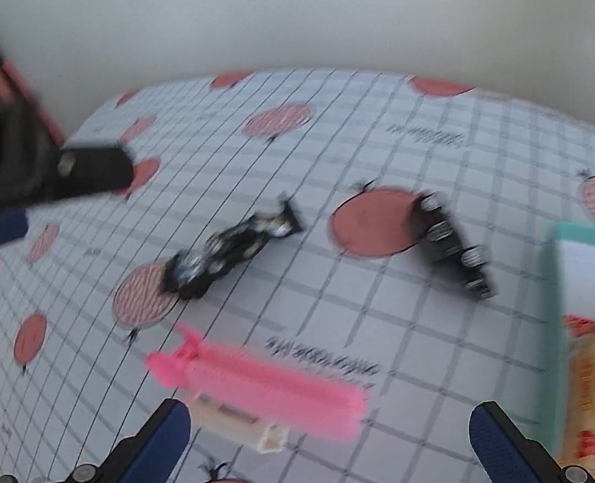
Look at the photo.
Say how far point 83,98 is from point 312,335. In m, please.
Estimated: 0.967 m.

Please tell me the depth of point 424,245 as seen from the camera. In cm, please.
It's about 18.4 cm away.

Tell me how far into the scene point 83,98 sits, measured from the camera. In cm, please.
75.8 cm or so.

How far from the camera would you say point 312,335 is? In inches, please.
The depth is 7.6 in.

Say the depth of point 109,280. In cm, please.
The camera is 27.2 cm from point 109,280.

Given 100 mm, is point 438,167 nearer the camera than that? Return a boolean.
False

